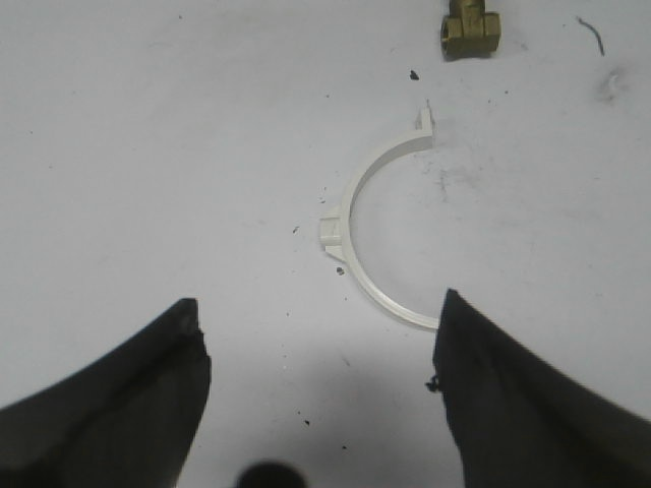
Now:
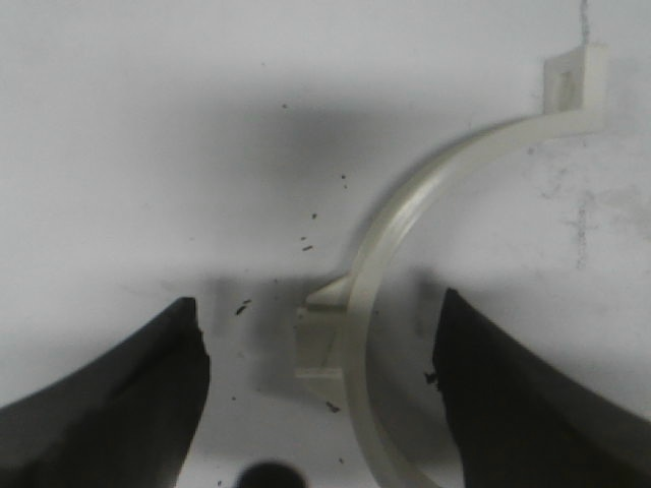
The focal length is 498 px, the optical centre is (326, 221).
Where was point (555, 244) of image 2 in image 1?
[432, 192]
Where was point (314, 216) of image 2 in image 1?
[324, 188]
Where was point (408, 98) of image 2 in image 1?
[360, 139]
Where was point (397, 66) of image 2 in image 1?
[354, 128]
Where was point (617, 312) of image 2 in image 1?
[465, 219]
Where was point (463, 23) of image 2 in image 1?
[380, 111]
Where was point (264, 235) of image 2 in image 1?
[302, 197]
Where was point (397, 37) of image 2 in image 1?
[353, 117]
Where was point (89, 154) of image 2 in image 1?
[227, 170]
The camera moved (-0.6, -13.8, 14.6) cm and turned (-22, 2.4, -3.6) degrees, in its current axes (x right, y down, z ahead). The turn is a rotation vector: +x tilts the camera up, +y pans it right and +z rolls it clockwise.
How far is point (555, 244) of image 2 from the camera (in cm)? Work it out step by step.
Same point in image 1: (432, 192)
Lens distortion: small
With the camera's turn undone = (432, 192) rotated by (22, -2.4, 3.6) degrees = (428, -6)
Parallax in y = -6 − 244 = -250 px
Pixels from centre = -6 − 221 = -227 px
Depth = (focal length × move down − pixels from centre × move ahead) ÷ parallax = (498 × (-13.8) − (-227) × 14.6) ÷ (-250) = (-6872.4 − (-3314.2)) ÷ (-250) = -3558.2 ÷ (-250) = 14.2 cm
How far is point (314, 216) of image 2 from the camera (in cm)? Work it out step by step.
Same point in image 1: (324, 188)
Lens distortion: small
With the camera's turn undone = (324, 188) rotated by (22, -2.4, 3.6) degrees = (310, -20)
Parallax in y = -20 − 216 = -236 px
Pixels from centre = -20 − 221 = -241 px
Depth = (focal length × move down − pixels from centre × move ahead) ÷ parallax = (498 × (-13.8) − (-241) × 14.6) ÷ (-236) = (-6872.4 − (-3518.6)) ÷ (-236) = -3353.8 ÷ (-236) = 14.2 cm
